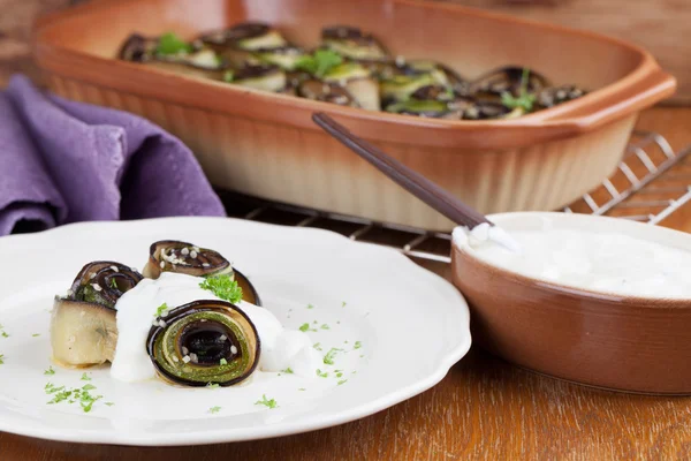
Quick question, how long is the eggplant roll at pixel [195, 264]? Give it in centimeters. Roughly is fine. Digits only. 5
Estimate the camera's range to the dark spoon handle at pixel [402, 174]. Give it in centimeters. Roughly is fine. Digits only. 67
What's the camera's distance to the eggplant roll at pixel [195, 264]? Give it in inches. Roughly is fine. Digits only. 24
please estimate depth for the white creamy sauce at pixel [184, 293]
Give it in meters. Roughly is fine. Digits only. 0.59
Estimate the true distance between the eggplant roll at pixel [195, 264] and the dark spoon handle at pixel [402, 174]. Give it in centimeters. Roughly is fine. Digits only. 11
